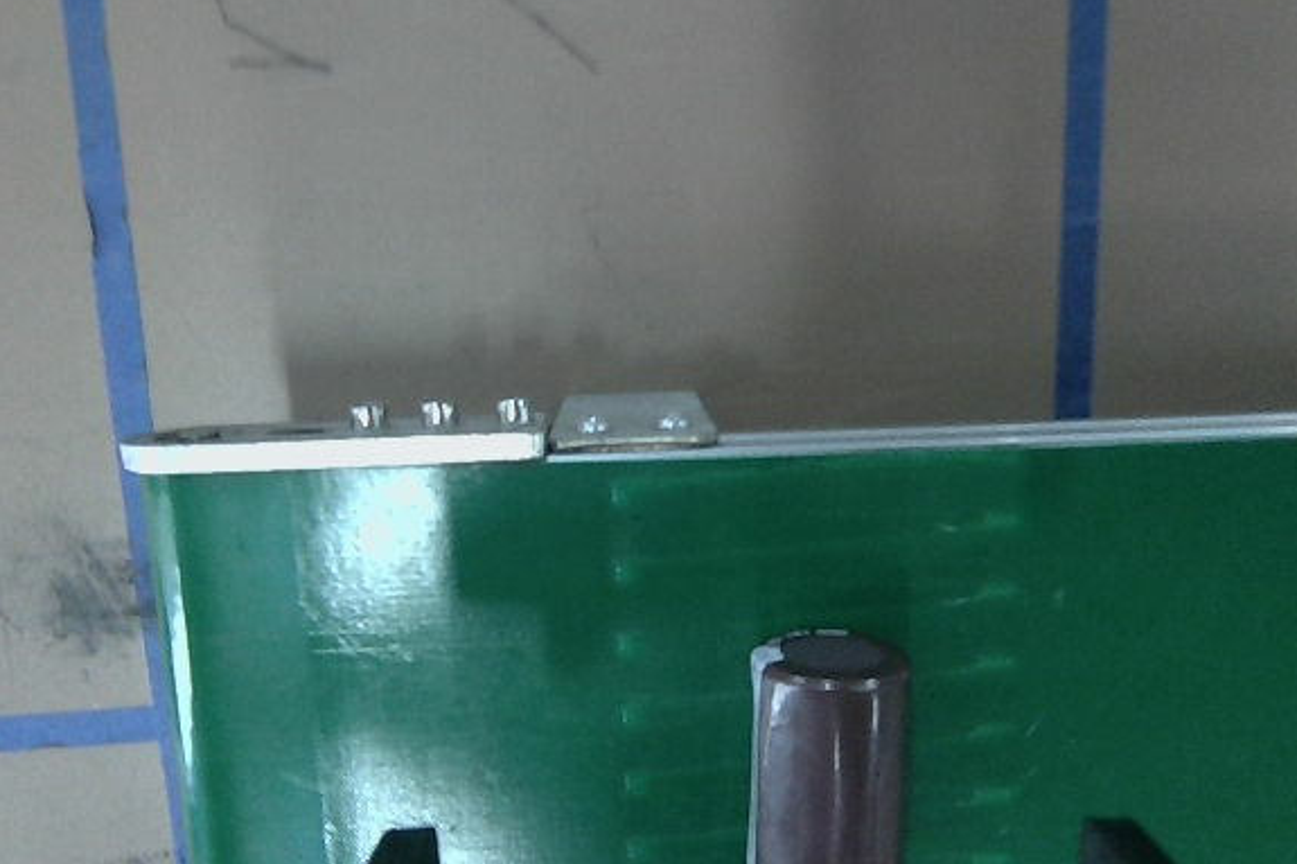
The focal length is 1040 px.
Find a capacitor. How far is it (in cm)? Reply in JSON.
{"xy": [831, 689], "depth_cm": 19.7}
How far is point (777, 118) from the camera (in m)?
0.258
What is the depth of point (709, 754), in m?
0.212
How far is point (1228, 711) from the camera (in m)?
0.216
